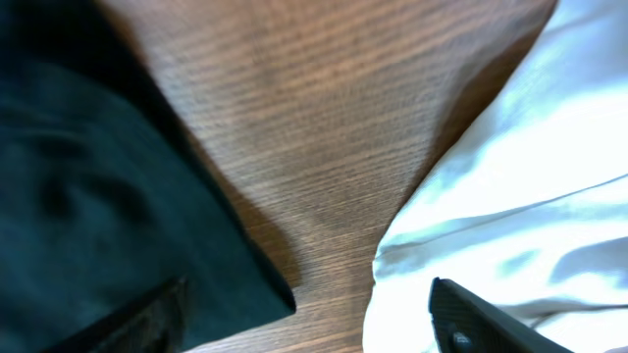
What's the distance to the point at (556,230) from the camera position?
About 5.0 inches.
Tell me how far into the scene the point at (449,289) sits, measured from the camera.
Around 3.3 inches.
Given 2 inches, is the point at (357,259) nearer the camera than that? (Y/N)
N
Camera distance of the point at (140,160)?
5.0 inches.
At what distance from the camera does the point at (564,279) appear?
Around 5.4 inches.
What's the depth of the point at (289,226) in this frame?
It's 5.5 inches away.
